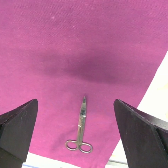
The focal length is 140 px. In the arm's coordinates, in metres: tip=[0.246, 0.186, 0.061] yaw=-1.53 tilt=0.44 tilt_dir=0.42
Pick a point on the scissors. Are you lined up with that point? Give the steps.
Scissors: at (80, 129)
Spot straight below the gripper: (82, 82)
Offset right in the image ≈ -0.002 m
Offset up in the image ≈ -0.092 m
Image right, in the arm's axes = (cos(yaw), sin(yaw)) = (cos(-1.53), sin(-1.53)) = (0.041, -0.999)
Image up, in the arm's axes = (-sin(yaw), cos(yaw)) = (0.999, 0.041)
Move = offset right × image right + offset up × image up = -0.002 × (0.041, -0.999) + (-0.092) × (0.999, 0.041) = (-0.092, -0.002) m
New position = tip + move = (0.246, 0.186) + (-0.092, -0.002) = (0.154, 0.184) m
Distance to move = √((-0.092)² + (-0.002)²) = 0.092 m
Lined up (within 0.02 m)? 0.092 ≥ 0.02, so no
